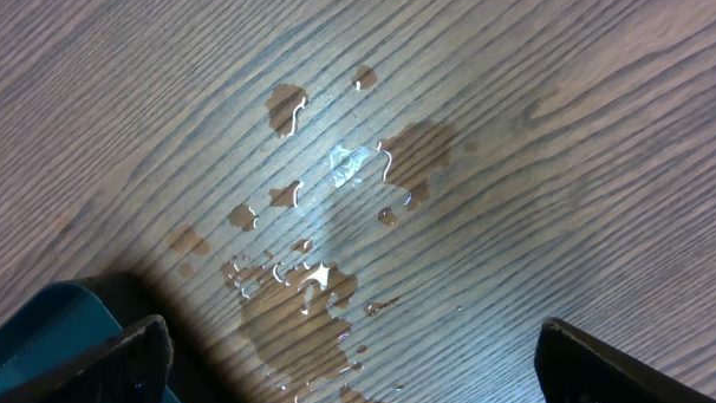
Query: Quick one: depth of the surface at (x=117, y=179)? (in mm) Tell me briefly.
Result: 237 mm from the camera.
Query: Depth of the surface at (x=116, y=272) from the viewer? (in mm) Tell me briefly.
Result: It's roughly 243 mm from the lens.
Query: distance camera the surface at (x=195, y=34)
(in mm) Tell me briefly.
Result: 223 mm.
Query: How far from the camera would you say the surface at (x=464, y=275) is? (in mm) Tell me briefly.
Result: Around 226 mm.
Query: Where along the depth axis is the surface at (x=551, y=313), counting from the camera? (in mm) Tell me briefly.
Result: I'd estimate 224 mm.
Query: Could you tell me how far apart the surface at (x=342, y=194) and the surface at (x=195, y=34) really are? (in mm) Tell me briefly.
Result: Roughly 128 mm.
